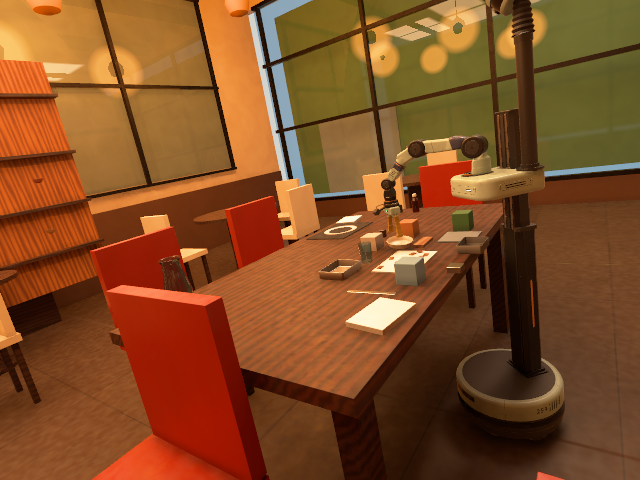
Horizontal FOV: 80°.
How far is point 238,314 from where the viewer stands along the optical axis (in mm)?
1350

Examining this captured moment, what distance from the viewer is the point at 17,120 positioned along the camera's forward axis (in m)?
3.623

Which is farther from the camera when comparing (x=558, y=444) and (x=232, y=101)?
(x=232, y=101)

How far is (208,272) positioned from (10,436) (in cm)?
208.2

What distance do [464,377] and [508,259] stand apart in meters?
0.564

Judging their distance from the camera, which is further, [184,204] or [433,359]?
[184,204]

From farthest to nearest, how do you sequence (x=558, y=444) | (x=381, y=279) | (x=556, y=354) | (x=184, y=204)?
(x=184, y=204) > (x=556, y=354) > (x=558, y=444) > (x=381, y=279)

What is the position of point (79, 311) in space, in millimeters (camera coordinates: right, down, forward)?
(-2751, 818, 4392)

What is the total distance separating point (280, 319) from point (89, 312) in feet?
12.939

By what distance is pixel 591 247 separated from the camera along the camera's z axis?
136.72 inches

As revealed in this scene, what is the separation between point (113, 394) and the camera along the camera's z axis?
8.222ft

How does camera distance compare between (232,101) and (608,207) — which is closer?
(608,207)

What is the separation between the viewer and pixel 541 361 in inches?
65.50

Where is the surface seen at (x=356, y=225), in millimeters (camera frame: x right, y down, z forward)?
(225, -90, 2371)

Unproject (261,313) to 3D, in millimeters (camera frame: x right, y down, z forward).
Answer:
(-201, 253, 1322)

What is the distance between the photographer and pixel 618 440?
4.913 feet

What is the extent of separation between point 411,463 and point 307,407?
2.088 ft

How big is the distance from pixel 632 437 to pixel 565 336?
0.783 meters

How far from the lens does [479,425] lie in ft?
5.372

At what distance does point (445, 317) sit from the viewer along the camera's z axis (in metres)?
2.703

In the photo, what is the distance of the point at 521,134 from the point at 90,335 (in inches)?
151.82

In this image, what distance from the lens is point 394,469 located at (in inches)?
61.20

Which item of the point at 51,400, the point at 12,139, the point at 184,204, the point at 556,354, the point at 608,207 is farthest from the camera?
the point at 184,204
